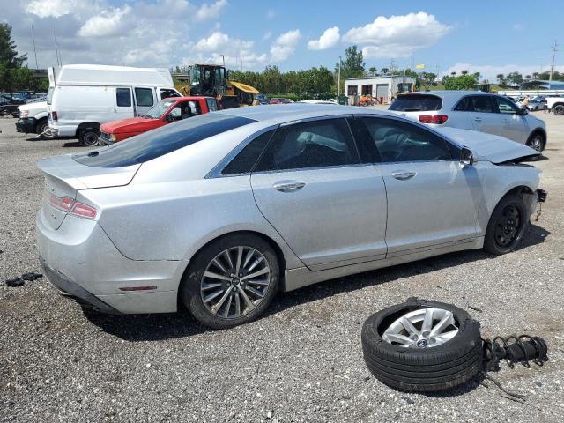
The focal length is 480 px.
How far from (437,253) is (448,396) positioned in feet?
6.07

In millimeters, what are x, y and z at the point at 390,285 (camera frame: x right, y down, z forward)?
(952, 644, 4180)

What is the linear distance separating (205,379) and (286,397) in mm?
516

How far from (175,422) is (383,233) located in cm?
222

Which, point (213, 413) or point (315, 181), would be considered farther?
point (315, 181)

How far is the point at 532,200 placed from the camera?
5.00m

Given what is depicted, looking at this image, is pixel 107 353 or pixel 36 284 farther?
pixel 36 284

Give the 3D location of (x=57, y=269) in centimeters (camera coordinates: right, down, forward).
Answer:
(-147, 38, 313)

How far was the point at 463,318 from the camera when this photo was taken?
9.76 ft

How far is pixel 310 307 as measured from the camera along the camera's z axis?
380 centimetres

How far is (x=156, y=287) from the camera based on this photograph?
3.14 meters

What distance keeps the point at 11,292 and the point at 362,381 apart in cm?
306

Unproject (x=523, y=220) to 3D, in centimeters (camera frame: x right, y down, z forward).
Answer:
(251, 10, 495)

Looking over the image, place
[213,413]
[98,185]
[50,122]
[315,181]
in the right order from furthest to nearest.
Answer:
1. [50,122]
2. [315,181]
3. [98,185]
4. [213,413]

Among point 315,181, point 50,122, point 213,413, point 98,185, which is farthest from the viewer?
point 50,122

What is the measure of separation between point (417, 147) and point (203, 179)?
2032 mm

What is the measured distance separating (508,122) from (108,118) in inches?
466

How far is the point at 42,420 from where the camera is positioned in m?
2.53

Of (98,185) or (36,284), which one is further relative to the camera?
(36,284)

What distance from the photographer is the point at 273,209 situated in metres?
3.43

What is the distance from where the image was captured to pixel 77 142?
55.9 ft

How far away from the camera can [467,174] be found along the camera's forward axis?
440 centimetres

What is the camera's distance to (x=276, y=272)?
3.55m
